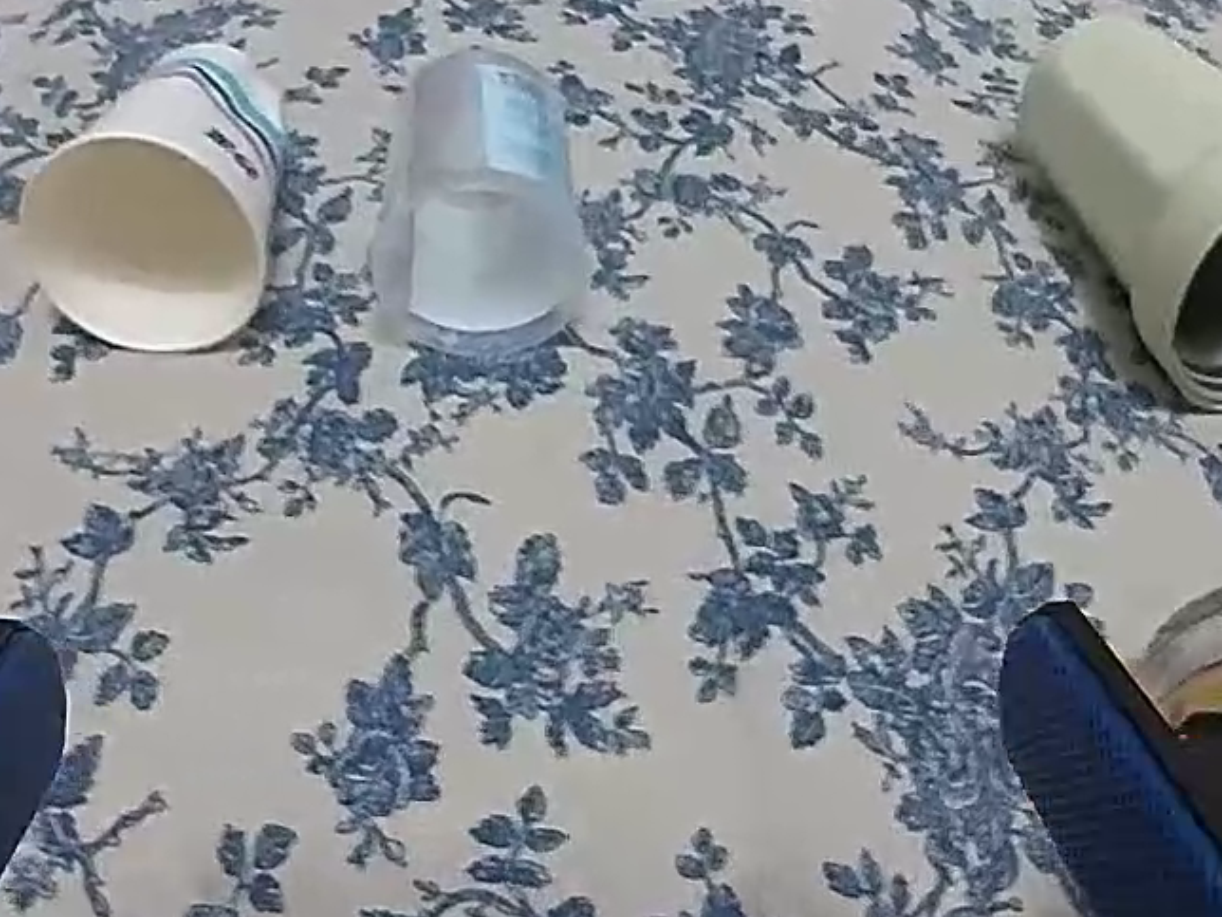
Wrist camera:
If a spotlight sweeping sideways lit the paper cup first and then the cream steel tumbler, which way was it moving, right or left?
Right.
After a 90-degree counterclockwise rotation of the image, is the cream steel tumbler positioned above or below the paper cup?
Above.
